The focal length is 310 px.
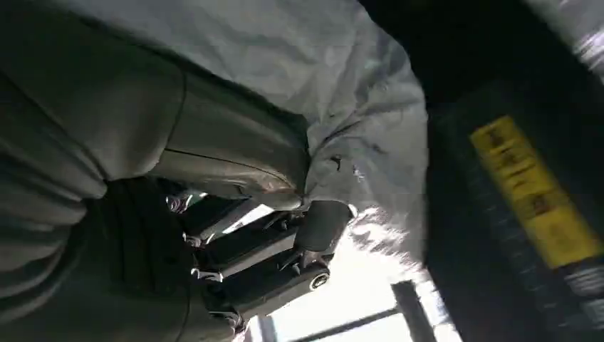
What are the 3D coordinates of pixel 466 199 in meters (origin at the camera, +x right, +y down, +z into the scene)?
(0.106, 0.017, 0.198)

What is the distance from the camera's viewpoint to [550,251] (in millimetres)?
172

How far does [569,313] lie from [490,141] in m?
0.105

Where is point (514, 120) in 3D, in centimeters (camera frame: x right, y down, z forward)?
(14.1, -3.5, 20.3)

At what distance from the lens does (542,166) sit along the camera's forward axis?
18.8 cm

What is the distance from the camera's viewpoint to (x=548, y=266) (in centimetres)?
17.0

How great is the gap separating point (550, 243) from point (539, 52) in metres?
0.131

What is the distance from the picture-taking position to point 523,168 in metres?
0.191

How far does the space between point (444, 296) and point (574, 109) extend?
5.60 inches

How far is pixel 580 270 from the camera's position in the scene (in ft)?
0.540

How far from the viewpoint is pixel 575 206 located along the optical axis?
6.89 inches

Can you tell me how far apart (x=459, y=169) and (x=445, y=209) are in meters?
0.029

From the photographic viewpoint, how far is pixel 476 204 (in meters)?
0.194

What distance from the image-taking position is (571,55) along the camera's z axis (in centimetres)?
20.2

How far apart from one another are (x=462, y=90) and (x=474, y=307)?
14.7 centimetres

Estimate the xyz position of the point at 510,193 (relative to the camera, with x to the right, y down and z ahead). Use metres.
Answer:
(0.129, 0.012, 0.189)

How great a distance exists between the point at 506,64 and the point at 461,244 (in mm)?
133

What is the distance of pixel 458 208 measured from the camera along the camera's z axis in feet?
0.649
